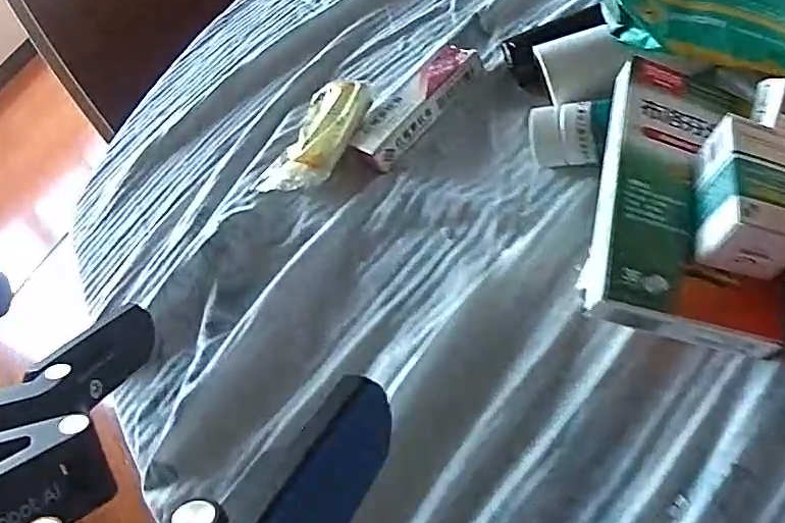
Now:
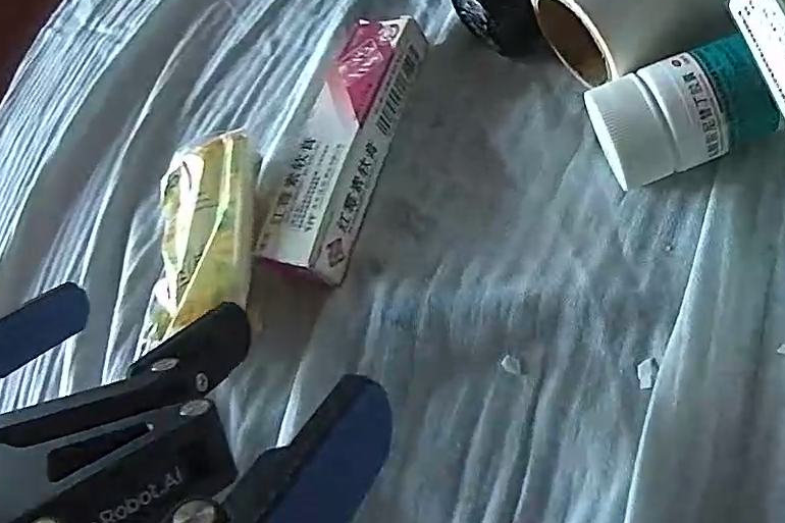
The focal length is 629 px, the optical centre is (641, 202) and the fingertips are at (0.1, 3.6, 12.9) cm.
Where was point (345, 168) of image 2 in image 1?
[410, 116]
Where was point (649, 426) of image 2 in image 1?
[487, 275]
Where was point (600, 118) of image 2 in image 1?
[531, 122]
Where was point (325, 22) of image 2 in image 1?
[437, 42]
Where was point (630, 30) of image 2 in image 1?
[571, 84]
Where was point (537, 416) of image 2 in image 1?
[445, 260]
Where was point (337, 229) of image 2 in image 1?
[394, 144]
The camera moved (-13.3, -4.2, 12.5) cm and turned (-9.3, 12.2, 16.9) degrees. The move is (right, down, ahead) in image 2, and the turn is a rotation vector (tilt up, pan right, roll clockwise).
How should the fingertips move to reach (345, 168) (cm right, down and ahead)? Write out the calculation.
In image 1: (410, 116)
Lens distortion: large, but it mostly cancels out here
Corrected for the turn = (410, 116) rotated by (9.3, -12.2, -16.9) degrees = (200, 98)
Parallax in x = 200 − 345 = -145 px
Pixels from centre = 200 − 641 = -441 px
Depth = (focal length × move right − pixels from centre × move ahead) / parallax = (629 × (-13.3) − (-441) × 12.5) / (-145) = (-8365.7 − (-5512.5)) / (-145) = -2853.2 / (-145) = 19.7 cm
Right of the camera ≈ -10.1 cm
Down from the camera ≈ -1.2 cm
Offset = (right, down, depth) − fingertips = (-10.1, -1.2, 19.7) − (0.1, 3.6, 12.9) = (-10.2, -4.8, 6.8) cm
Would the fingertips close on that exact spot? no
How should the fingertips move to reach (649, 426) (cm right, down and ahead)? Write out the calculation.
In image 1: (487, 275)
Lens distortion: small
Corrected for the turn = (487, 275) rotated by (9.3, -12.2, -16.9) degrees = (355, 240)
Parallax in x = 355 − 649 = -294 px
Pixels from centre = 355 − 641 = -286 px
Depth = (focal length × move right − pixels from centre × move ahead) / parallax = (629 × (-13.3) − (-286) × 12.5) / (-294) = (-8365.7 − (-3575)) / (-294) = -4790.7 / (-294) = 16.3 cm
Right of the camera ≈ 0.2 cm
Down from the camera ≈ 6.1 cm
Offset = (right, down, depth) − fingertips = (0.2, 6.1, 16.3) − (0.1, 3.6, 12.9) = (0.1, 2.5, 3.4) cm
Would the fingertips close on that exact spot? no
